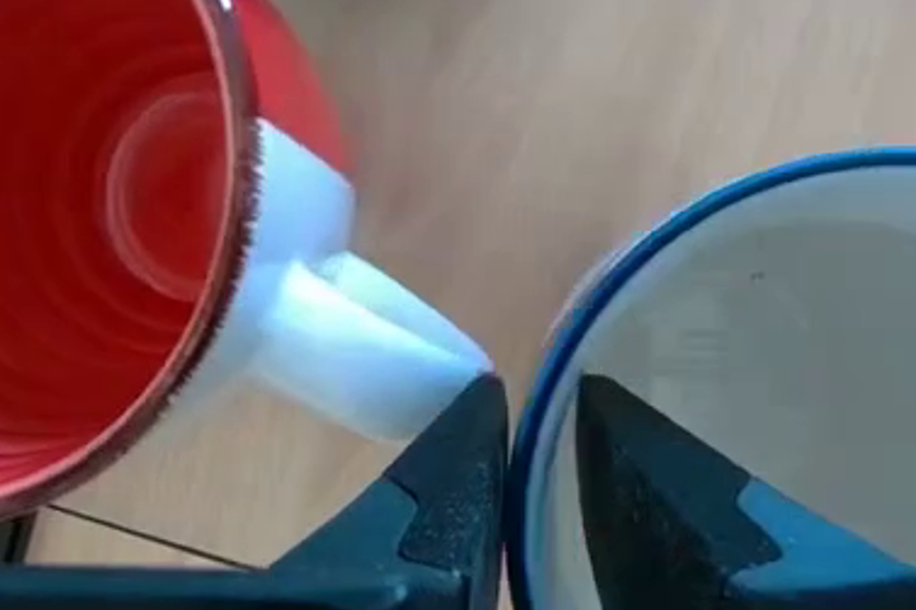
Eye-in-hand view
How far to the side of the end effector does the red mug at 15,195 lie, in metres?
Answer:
Left by 0.094 metres.
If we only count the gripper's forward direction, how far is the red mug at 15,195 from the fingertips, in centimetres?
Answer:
4.4 centimetres.
